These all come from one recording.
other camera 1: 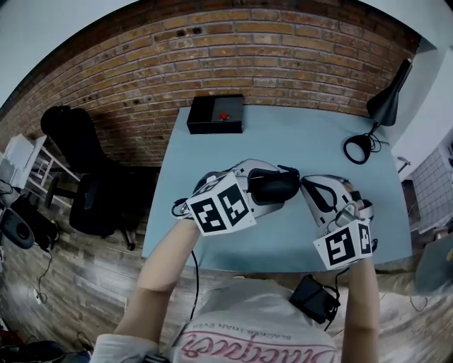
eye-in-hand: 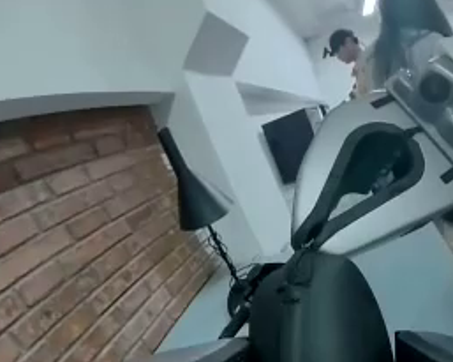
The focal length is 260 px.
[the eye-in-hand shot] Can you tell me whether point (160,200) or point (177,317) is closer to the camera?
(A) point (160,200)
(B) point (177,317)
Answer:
B
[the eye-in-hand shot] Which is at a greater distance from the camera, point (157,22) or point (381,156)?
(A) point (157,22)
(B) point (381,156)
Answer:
A
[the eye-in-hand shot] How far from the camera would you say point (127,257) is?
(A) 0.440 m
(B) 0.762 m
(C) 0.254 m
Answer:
B
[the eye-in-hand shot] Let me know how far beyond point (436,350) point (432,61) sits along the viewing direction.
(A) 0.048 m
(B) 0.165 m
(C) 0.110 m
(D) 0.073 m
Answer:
A
